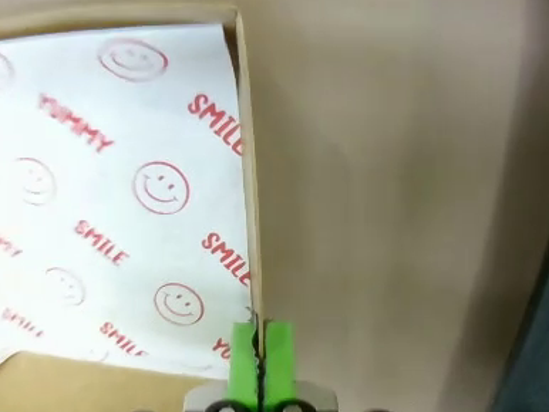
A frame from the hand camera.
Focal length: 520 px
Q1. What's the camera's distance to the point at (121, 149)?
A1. 14.5 cm

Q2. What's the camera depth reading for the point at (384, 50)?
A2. 13.3 cm

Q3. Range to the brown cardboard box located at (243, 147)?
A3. 14.0 cm

